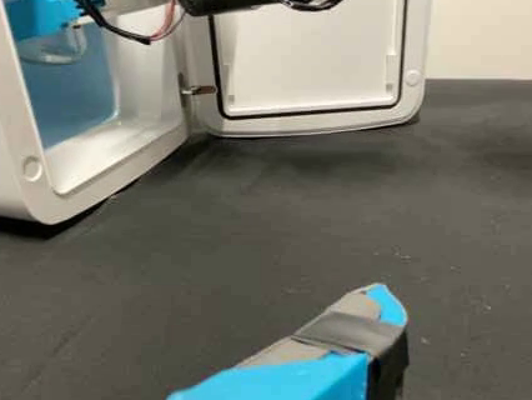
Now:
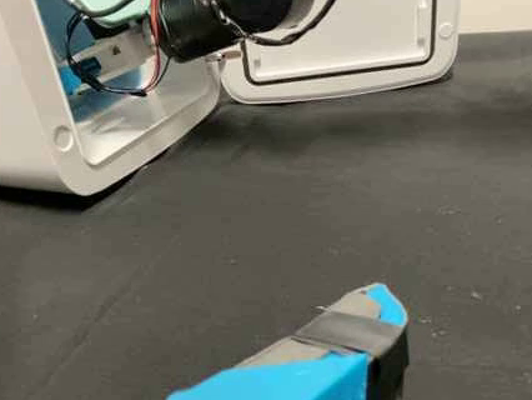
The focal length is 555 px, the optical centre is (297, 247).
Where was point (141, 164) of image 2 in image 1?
[108, 194]
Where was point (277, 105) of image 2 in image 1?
[248, 139]
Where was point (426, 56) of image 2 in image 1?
[393, 101]
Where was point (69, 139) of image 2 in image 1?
[37, 169]
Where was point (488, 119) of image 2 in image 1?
[449, 165]
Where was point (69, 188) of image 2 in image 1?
[33, 216]
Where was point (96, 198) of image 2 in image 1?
[61, 227]
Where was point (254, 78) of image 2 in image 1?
[227, 112]
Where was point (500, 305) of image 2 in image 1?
[446, 352]
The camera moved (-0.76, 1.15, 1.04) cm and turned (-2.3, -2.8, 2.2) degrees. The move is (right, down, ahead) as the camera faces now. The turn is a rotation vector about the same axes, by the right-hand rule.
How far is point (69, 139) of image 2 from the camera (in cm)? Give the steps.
Match in image 1: (37, 169)
Lens distortion: small
Corrected for the turn = (37, 169) rotated by (2.3, 2.8, -2.2) degrees = (65, 157)
Parallax in y = 157 - 139 = 18 px
Pixels from centre = 157 - 247 = -90 px
Depth = (focal length * move down - pixels from centre * move ahead) / parallax = (555 * 1.15 - (-90) * 1.04) / 18 = (638.25 - (-93.6)) / 18 = 731.85 / 18 = 40.7 cm
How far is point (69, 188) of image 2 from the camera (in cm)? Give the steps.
Match in image 1: (33, 216)
Lens distortion: small
Corrected for the turn = (33, 216) rotated by (2.3, 2.8, -2.2) degrees = (63, 204)
Parallax in y = 204 - 188 = 16 px
Pixels from centre = 204 - 247 = -43 px
Depth = (focal length * move down - pixels from centre * move ahead) / parallax = (555 * 1.15 - (-43) * 1.04) / 16 = (638.25 - (-44.72)) / 16 = 682.97 / 16 = 42.7 cm
